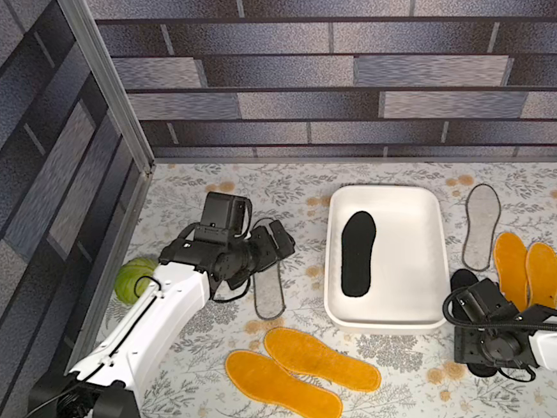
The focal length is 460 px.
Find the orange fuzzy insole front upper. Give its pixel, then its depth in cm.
(294, 351), 90.1 cm
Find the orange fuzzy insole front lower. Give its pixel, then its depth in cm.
(255, 376), 87.2 cm
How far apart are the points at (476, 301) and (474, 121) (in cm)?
60.0
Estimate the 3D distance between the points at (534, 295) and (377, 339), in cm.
34.5
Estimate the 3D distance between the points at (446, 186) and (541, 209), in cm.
23.4
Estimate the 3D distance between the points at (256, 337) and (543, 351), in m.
0.548
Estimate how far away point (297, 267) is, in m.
1.029
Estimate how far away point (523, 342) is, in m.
0.635
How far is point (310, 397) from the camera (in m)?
0.851
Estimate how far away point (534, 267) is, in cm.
102.1
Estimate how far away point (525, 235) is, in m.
1.090
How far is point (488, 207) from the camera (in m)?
1.138
